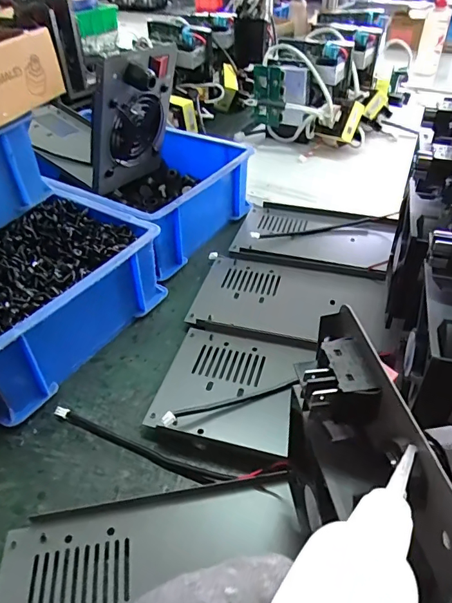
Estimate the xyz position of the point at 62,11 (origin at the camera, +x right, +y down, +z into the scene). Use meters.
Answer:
(-0.320, -0.567, 0.869)

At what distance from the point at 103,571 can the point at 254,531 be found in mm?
93

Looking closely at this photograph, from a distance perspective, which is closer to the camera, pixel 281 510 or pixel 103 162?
pixel 281 510

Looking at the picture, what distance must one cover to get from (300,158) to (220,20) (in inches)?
16.61

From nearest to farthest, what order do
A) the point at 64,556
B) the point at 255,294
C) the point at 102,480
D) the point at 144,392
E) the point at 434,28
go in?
the point at 64,556, the point at 102,480, the point at 144,392, the point at 255,294, the point at 434,28

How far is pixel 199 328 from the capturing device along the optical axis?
0.41m

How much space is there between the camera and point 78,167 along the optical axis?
0.56m

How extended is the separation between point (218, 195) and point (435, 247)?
13.40 inches

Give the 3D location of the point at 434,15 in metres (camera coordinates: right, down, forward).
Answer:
(0.487, -0.667, 1.033)

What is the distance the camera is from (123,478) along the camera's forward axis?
31.9 centimetres

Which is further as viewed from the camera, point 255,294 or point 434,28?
point 434,28

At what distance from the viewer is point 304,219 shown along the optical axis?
56.4cm

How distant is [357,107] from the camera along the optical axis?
0.68 meters

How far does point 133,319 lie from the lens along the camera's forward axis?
0.44 metres

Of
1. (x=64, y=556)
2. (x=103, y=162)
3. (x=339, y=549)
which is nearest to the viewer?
(x=339, y=549)

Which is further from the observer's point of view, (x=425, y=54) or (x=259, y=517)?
(x=425, y=54)

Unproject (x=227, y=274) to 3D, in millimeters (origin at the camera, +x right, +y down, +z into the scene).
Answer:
(2, -29, 485)

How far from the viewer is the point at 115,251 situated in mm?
399

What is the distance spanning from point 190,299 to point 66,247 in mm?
132

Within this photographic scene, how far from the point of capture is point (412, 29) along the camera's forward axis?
1.34 meters

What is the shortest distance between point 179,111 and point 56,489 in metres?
0.67

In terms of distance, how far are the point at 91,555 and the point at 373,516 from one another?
212 mm

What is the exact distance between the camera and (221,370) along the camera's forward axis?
0.38 m
